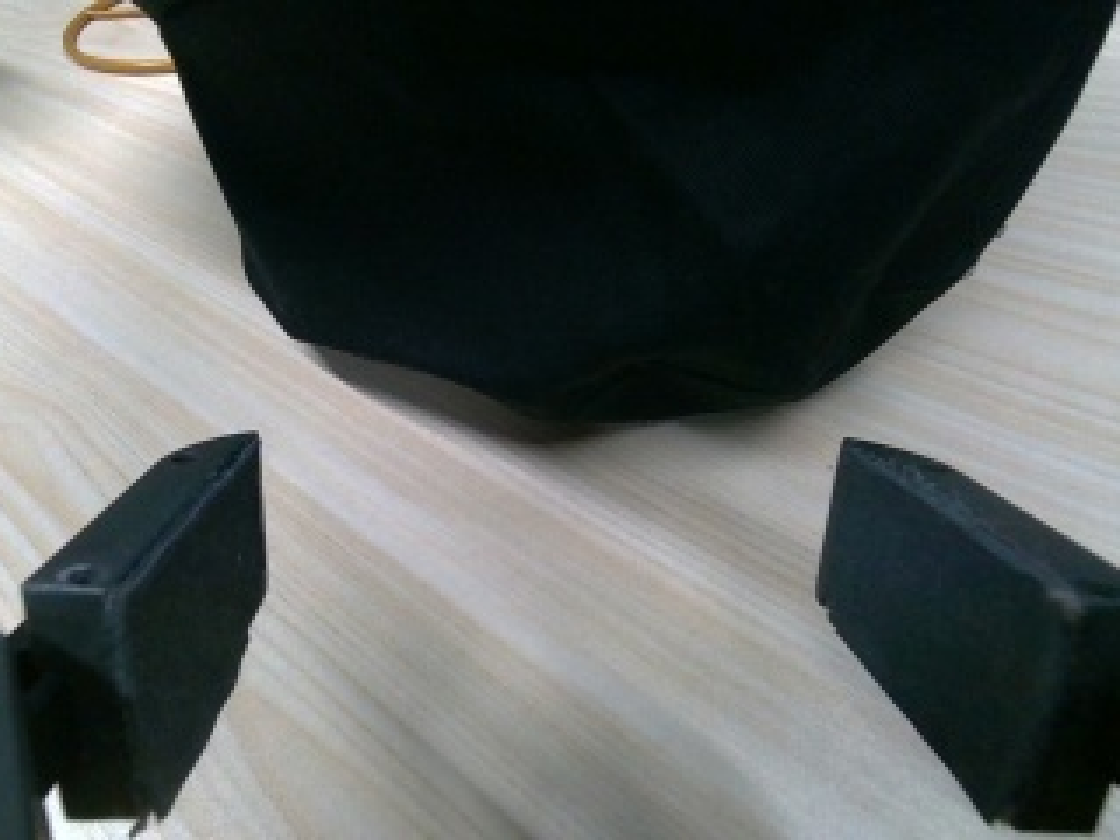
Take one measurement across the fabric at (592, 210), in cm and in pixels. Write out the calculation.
True size: about 15.1 cm
Opposite edges: (236, 210), (1009, 210)
Size in the image = 1009 - 236 = 773 px
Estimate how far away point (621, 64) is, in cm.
11.0
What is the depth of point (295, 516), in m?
0.165
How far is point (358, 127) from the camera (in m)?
0.132
